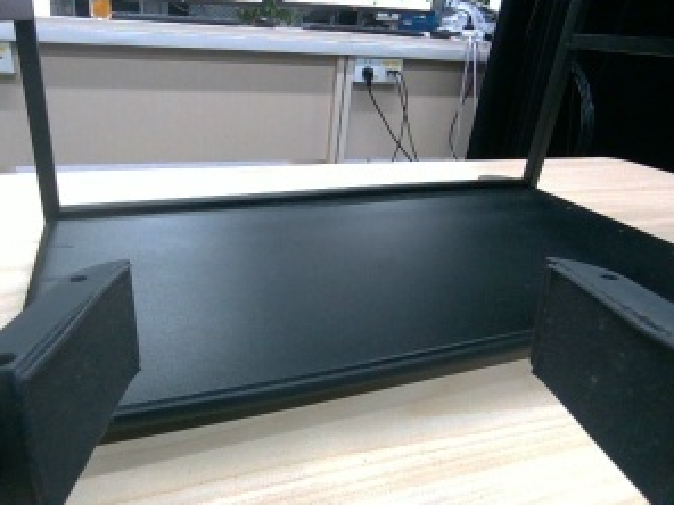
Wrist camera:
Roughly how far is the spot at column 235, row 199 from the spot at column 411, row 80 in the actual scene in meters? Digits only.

1.40

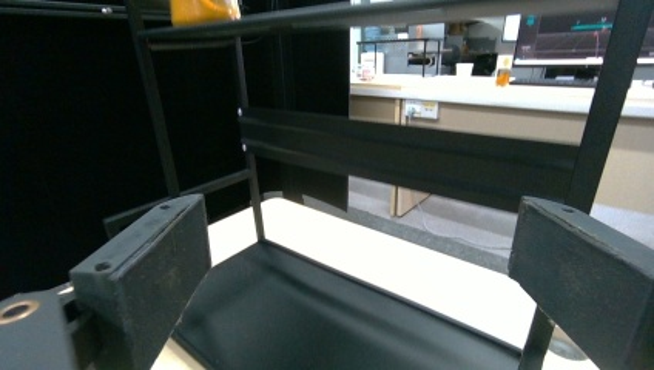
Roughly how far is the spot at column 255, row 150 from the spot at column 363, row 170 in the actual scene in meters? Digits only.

0.16

